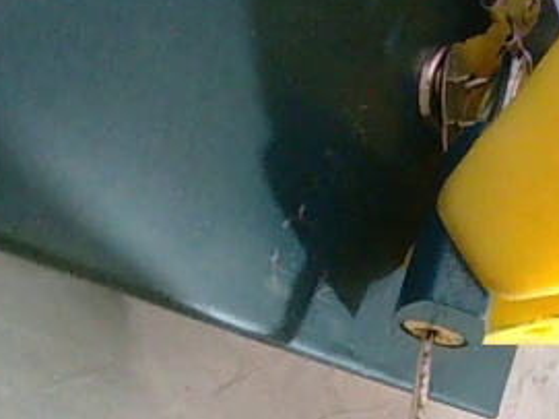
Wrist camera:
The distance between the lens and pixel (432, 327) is 4 inches.
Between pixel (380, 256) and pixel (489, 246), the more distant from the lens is pixel (380, 256).
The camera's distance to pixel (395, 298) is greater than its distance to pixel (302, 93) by 1 inch.
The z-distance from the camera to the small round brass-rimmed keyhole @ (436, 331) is 4 inches.
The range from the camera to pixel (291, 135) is 3 inches.
